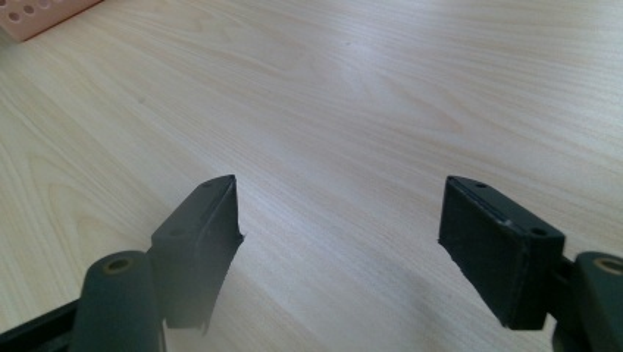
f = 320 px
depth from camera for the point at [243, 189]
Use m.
0.176 m
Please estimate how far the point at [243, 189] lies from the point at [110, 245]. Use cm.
7.4 cm
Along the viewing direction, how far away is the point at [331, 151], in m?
0.182 m
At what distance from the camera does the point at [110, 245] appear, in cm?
16.7 cm
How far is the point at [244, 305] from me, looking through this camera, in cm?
13.8 cm
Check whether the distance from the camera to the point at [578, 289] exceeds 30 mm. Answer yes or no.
yes
